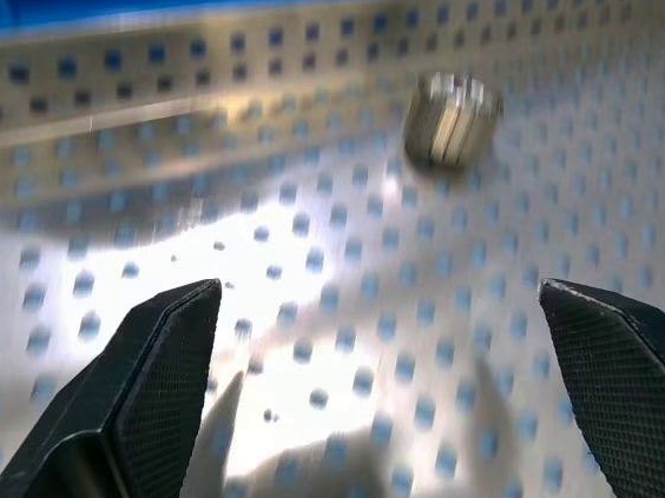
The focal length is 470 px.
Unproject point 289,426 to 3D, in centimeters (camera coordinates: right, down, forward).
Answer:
(-1.2, 5.0, 13.1)

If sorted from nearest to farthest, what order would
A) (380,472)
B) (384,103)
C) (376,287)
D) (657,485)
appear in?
(657,485), (380,472), (376,287), (384,103)

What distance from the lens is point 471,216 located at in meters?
0.177

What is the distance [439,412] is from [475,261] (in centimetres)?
5.6

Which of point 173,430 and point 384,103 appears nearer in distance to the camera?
point 173,430

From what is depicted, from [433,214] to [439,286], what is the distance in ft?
0.097

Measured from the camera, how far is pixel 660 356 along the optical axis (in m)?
0.067

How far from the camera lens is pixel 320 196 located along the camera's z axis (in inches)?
6.72

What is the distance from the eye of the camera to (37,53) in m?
0.145

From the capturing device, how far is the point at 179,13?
0.506ft

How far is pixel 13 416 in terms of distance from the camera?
0.121 m

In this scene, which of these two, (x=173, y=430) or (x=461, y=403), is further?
(x=461, y=403)

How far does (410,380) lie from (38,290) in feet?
0.383

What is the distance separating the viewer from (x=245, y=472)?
0.123m

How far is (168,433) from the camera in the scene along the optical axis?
0.233 feet

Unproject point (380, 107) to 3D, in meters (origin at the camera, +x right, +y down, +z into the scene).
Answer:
(0.021, -0.061, 0.198)

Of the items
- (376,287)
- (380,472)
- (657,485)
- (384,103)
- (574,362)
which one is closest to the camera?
(657,485)

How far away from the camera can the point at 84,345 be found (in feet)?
0.435

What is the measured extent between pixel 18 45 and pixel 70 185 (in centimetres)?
4.5

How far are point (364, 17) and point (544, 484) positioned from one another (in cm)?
17.6

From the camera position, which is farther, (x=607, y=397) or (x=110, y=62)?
(x=110, y=62)

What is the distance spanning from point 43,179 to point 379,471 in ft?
0.471

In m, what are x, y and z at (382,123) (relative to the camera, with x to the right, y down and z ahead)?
(0.021, -0.053, 0.193)
